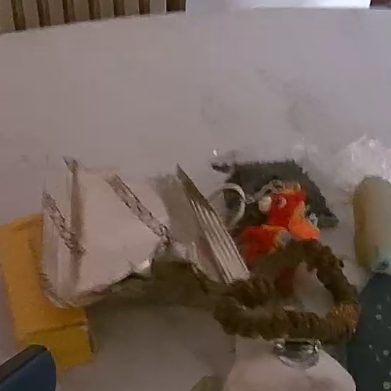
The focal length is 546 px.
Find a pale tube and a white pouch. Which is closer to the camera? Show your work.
Pale tube: at (373, 215), depth ≈ 27.4 cm
White pouch: at (286, 386), depth ≈ 19.8 cm
Depths: 19.8 < 27.4
Closer to the camera: white pouch
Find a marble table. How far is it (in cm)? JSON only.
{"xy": [236, 78], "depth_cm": 41.8}
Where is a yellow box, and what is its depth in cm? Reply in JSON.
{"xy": [40, 294], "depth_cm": 21.7}
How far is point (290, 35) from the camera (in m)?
0.48
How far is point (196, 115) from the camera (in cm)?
37.7
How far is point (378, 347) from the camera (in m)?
0.24
